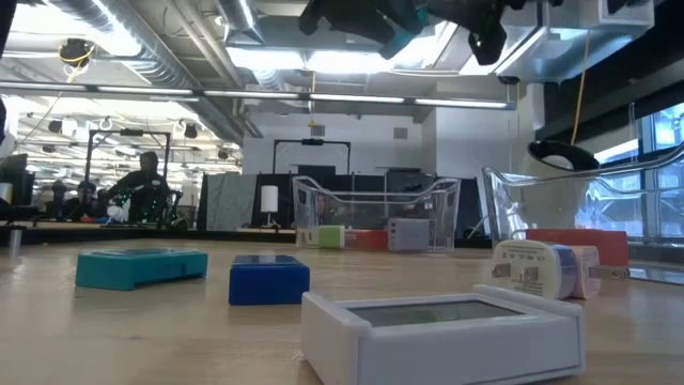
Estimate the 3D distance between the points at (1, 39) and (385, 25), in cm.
42.8
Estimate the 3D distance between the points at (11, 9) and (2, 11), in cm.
0.9
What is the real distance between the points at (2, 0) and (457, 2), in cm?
50.5
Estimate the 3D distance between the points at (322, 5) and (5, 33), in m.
0.355
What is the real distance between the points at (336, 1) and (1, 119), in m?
0.396
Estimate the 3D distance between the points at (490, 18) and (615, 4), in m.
0.124
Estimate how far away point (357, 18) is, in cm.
38.0
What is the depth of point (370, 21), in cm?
38.7
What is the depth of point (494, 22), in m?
0.412
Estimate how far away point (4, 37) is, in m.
0.390
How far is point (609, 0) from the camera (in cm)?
37.9
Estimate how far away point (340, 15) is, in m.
0.377
